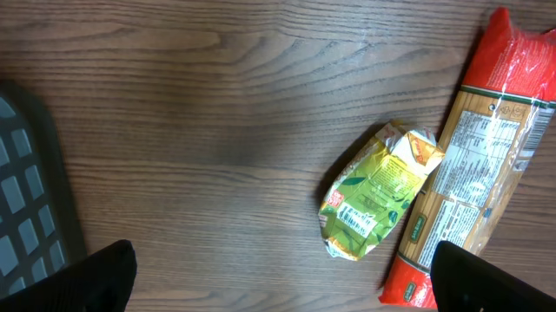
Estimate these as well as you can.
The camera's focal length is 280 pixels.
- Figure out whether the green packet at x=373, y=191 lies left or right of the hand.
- Should be right.
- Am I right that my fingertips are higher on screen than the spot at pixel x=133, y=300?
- Yes.
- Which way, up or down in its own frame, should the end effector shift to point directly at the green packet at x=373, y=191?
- Shift down.
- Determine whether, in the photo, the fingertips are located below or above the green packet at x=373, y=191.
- The fingertips appear below the green packet at x=373, y=191 in the photo.
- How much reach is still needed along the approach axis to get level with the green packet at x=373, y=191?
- 138 millimetres ahead.
